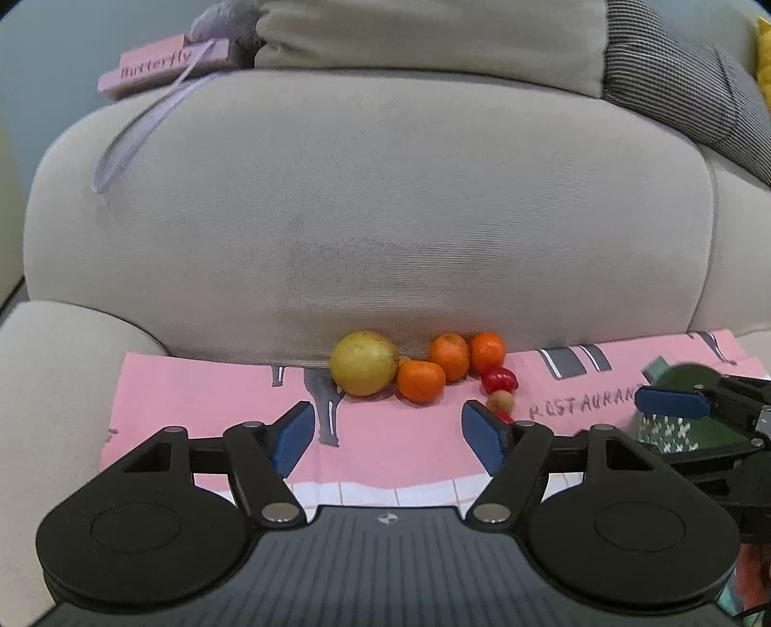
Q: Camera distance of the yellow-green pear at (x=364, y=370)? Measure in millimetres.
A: 320 mm
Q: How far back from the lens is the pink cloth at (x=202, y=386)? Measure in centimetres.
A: 32.2 cm
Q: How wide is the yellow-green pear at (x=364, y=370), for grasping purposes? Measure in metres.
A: 0.064 m
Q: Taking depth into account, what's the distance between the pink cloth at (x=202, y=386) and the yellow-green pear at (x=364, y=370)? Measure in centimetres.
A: 16.5 cm
